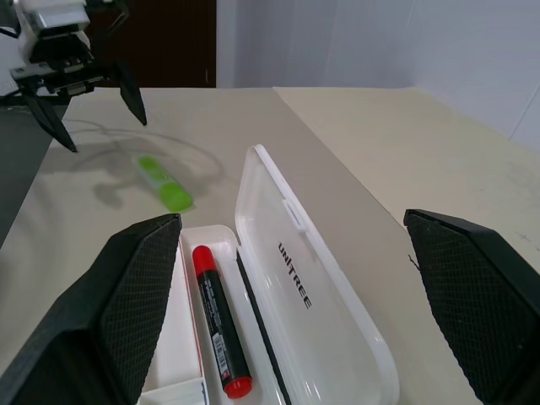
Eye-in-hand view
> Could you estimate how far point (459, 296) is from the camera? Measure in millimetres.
74
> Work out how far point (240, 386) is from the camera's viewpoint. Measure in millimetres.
182
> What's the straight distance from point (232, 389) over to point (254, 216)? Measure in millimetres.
120
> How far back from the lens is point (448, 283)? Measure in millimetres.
79
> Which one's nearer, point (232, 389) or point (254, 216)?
point (232, 389)
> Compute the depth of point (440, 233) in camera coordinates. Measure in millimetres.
82
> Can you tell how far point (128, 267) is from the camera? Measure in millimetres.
65
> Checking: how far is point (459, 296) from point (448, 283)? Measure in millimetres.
5
